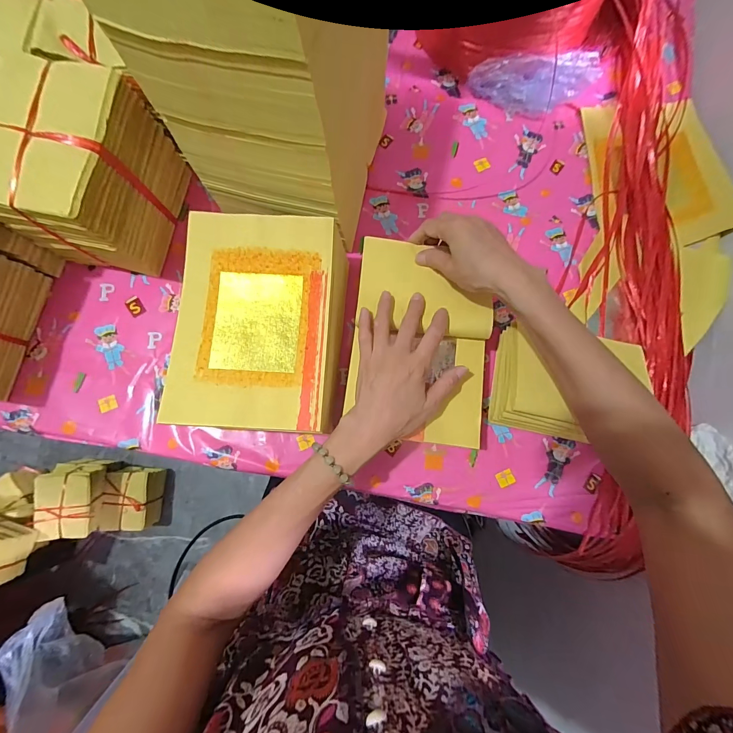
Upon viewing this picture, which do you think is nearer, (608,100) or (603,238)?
(603,238)

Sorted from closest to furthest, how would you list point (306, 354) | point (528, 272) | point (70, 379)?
point (528, 272)
point (306, 354)
point (70, 379)

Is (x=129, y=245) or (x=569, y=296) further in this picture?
(x=569, y=296)

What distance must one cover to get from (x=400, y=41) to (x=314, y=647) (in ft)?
2.52

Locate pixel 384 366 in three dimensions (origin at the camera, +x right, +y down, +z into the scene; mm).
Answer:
(19, 0, 358)

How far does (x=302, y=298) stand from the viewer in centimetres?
37.8

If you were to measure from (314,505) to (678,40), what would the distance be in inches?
33.53

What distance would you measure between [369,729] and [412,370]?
26.0 centimetres

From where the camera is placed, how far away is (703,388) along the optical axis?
435 millimetres

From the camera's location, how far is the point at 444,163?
1.652ft

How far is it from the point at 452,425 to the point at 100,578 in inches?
50.05

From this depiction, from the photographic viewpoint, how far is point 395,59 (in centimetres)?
53.1

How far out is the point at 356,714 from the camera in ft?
0.70

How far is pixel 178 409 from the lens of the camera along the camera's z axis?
0.34 m

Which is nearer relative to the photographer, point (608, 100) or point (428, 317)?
point (428, 317)

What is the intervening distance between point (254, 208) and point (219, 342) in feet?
0.57

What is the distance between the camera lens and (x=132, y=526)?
3.239 ft

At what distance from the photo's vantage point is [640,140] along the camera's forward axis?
18.66 inches

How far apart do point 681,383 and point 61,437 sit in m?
0.75

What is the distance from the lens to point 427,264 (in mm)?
404

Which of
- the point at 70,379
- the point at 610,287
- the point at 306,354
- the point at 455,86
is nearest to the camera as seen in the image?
the point at 306,354

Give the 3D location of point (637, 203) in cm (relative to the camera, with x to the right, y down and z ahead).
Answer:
(36.8, -22.1, 47.1)

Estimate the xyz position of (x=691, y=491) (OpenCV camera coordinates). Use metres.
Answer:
(0.239, 0.092, 0.255)
